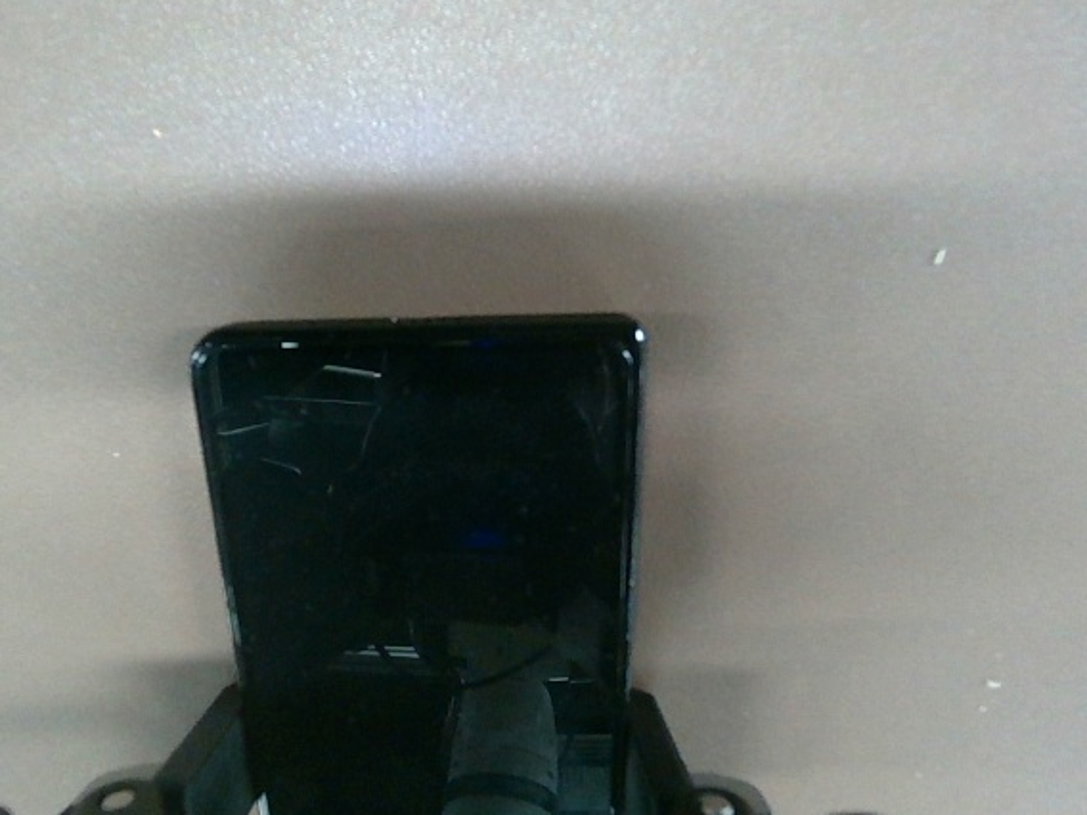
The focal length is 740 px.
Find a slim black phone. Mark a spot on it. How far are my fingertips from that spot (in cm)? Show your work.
Where the fingertips would meet: at (445, 720), depth ≈ 16.4 cm
Slim black phone: at (423, 481), depth ≈ 11.9 cm
Ahead = object depth - fingertip depth = 11.9 - 16.4 = -4.5 cm
Right of the fingertips ≈ -0.1 cm
Down from the fingertips ≈ -5.5 cm
Total distance = sqrt(ahead^2 + right^2 + down^2) = sqrt((-4.5)^2 + (-0.1)^2 + (-5.5)^2) = 7.1 cm
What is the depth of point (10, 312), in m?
0.122
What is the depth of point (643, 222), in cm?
11.7
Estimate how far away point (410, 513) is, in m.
0.121
